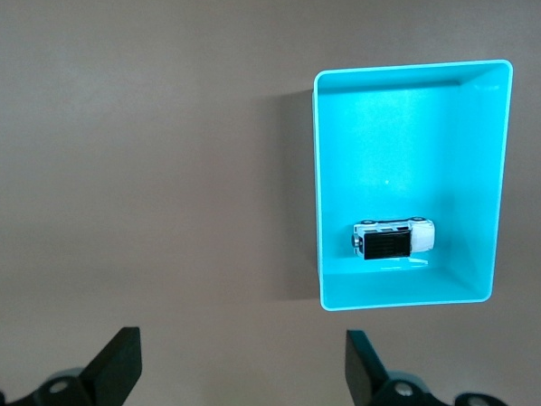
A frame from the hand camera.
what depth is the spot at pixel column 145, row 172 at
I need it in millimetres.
551
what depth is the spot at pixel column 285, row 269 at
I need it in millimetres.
585
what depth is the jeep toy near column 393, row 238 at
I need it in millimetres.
513
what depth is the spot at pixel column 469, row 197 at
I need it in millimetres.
516
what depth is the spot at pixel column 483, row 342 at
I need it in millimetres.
611
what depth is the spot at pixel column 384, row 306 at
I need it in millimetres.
489
